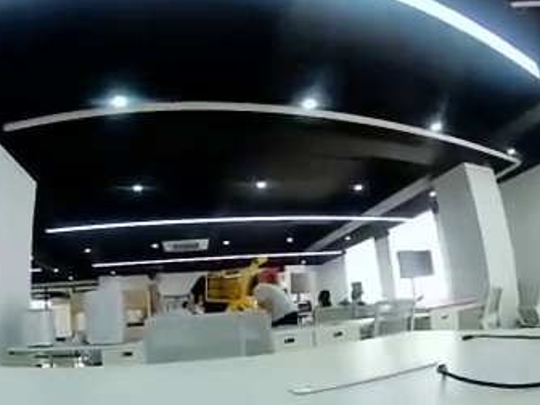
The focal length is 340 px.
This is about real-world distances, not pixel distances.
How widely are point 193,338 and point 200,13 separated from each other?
2099mm

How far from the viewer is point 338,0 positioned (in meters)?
2.089

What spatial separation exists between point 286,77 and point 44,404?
2921 mm

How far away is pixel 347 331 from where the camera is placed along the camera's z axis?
2.460 m

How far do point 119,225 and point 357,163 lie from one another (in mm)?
3576

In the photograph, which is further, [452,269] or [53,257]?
[53,257]

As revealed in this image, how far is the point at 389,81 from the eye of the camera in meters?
2.952

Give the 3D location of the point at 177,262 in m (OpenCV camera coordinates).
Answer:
(-1.550, 0.991, 5.495)

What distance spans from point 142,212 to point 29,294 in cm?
249.4

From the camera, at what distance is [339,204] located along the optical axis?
5698mm

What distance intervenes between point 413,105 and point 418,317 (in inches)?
83.79

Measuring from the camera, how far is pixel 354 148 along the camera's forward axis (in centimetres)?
403.9

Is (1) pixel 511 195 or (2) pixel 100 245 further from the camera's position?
(2) pixel 100 245

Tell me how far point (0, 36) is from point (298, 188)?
419.6cm

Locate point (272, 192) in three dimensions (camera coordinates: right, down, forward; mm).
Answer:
(38, -155, 5029)

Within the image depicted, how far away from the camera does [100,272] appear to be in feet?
17.141

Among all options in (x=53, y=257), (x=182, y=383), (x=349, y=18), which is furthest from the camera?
(x=53, y=257)

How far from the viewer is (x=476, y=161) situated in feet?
13.791

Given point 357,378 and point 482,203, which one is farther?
point 482,203

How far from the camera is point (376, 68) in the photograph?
279.2 cm

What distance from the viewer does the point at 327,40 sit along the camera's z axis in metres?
2.483

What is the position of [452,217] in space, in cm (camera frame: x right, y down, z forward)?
(246.4, 8.9, 413.1)

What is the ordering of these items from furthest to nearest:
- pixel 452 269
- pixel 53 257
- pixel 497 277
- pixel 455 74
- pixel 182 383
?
pixel 53 257 → pixel 452 269 → pixel 497 277 → pixel 455 74 → pixel 182 383
